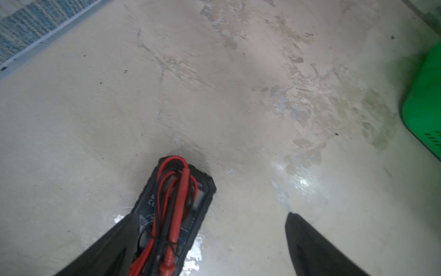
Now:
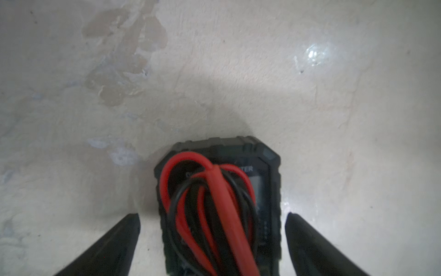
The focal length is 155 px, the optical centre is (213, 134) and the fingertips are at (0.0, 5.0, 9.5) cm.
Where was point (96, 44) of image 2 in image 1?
[295, 147]
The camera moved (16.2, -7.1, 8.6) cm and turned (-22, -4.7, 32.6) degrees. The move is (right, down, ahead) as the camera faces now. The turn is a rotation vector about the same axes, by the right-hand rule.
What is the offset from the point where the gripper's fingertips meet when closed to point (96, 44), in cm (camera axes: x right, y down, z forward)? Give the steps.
Same point in image 1: (295, 147)
Lens distortion: small
Corrected for the turn = (295, 147) rotated by (22, 4.7, -32.6) degrees = (296, 29)
Parallax in x = 296 − 96 = 200 px
Pixels from centre = 296 − 213 = 83 px
Depth = (focal length × move right − pixels from centre × move ahead) / parallax = (155 × 16.2 − 83 × 8.6) / 200 = (2511 − 713.8) / 200 = 1797.2 / 200 = 9.0 cm
Right of the camera ≈ -6.8 cm
Down from the camera ≈ -4.9 cm
Offset = (right, down, depth) − fingertips = (-6.8, -4.9, 9.0) − (0.0, 5.0, 9.5) = (-6.8, -9.9, -0.5) cm
If I closed now, would that point be between the fingertips? no
